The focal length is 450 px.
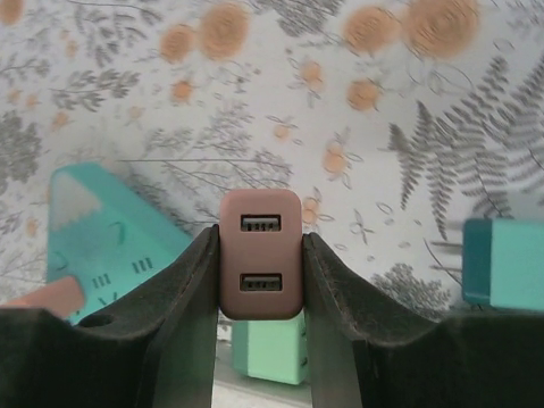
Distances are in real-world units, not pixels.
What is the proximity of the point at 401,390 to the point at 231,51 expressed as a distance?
0.294 meters

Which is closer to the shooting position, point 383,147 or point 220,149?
point 383,147

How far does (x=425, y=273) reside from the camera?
0.251 m

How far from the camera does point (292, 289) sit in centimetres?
14.0

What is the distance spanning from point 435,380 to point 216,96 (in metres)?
0.297

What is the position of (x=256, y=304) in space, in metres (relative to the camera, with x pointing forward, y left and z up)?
(0.138, 0.005, -0.030)

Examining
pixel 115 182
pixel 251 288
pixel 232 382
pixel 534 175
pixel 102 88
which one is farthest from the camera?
pixel 102 88

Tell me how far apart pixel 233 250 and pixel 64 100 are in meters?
0.326

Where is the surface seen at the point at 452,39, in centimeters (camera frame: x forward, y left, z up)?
(24.2, -10.0, 9.1)

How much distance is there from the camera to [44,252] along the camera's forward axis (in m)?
0.404

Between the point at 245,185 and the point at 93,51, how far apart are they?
19.2 centimetres

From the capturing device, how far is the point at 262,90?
0.297m

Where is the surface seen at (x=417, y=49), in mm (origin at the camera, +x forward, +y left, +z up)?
(251, -83, 88)

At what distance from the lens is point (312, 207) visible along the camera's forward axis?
0.282m

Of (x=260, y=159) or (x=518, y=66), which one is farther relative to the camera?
(x=260, y=159)

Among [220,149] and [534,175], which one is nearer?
[534,175]

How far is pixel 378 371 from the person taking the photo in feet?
0.163

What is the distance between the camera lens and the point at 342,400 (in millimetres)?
63

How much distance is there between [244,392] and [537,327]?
0.853 ft

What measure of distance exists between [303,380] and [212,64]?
0.719 ft

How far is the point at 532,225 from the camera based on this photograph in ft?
0.672

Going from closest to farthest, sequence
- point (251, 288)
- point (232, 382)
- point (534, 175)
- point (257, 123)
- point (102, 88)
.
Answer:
1. point (251, 288)
2. point (534, 175)
3. point (232, 382)
4. point (257, 123)
5. point (102, 88)

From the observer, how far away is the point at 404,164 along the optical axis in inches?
10.05
